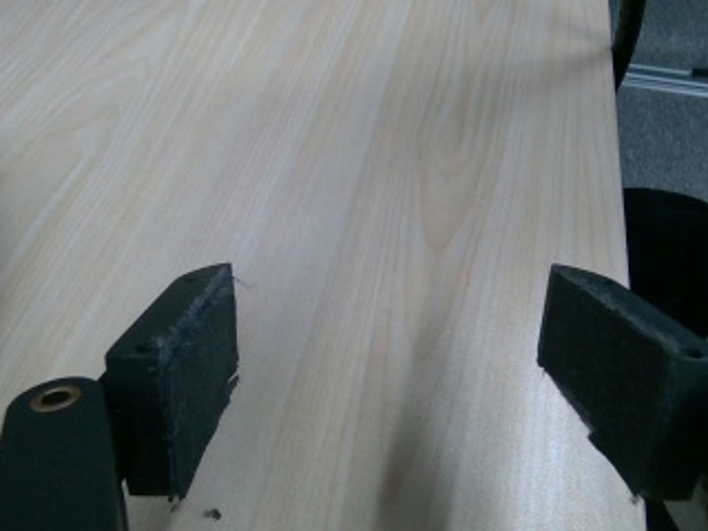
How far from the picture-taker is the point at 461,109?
8.79 inches

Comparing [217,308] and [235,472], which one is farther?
[235,472]

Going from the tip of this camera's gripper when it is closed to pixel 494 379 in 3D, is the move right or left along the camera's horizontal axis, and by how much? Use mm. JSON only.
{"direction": "right", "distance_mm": 37}

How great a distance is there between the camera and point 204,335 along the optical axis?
83mm

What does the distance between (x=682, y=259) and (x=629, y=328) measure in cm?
27.9

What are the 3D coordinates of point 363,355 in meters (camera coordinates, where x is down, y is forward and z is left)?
(0.030, 0.161, -0.003)

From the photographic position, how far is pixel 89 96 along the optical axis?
0.234 m

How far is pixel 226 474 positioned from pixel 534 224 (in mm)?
141

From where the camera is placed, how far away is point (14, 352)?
6.43 inches

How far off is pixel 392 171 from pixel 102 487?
6.73 inches

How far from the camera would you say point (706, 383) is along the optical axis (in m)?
0.068

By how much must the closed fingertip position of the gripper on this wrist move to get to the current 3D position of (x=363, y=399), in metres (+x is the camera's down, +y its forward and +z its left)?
(0.035, 0.040, 0.005)

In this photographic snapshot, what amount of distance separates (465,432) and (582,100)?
6.55 inches

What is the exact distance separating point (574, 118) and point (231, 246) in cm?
16.3

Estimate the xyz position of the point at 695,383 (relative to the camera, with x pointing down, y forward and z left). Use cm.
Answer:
(1.7, 6.8, -4.9)

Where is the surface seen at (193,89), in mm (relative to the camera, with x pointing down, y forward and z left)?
(-87, 235, 79)

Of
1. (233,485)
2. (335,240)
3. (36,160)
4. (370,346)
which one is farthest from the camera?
(36,160)

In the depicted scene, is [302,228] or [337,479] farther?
[302,228]

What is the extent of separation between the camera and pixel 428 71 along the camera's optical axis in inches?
9.36

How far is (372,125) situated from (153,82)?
0.374 ft

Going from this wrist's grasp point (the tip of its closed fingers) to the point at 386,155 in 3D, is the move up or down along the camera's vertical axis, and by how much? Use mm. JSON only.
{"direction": "up", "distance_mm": 55}

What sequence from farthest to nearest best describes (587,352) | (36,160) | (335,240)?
1. (36,160)
2. (335,240)
3. (587,352)

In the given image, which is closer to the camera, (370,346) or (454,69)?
(370,346)

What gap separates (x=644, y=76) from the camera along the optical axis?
1239mm

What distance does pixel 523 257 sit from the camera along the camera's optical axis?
0.590ft

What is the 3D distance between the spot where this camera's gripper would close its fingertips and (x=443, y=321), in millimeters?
59

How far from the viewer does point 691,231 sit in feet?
1.025
